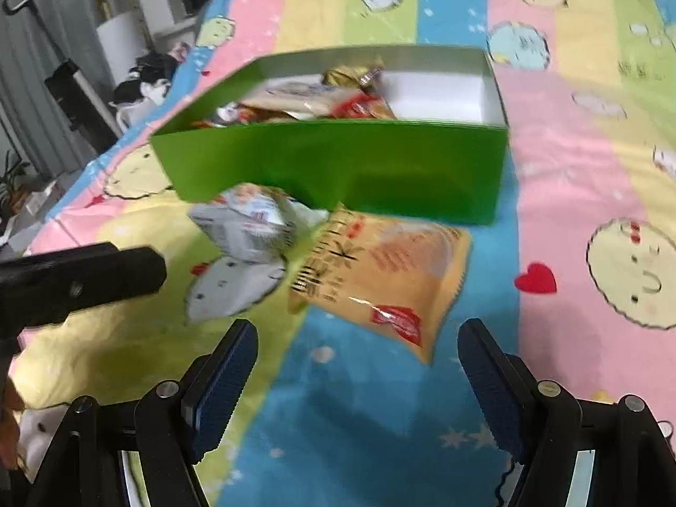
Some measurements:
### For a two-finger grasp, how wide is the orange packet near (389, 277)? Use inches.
Something like 3.4 in.

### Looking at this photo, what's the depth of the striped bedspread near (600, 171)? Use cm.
23.1 cm from the camera.

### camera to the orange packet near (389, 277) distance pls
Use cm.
16.1 cm.

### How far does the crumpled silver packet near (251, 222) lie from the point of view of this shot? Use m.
About 0.179 m from the camera.

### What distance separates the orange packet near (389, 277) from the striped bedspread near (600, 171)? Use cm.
approx 22.9 cm

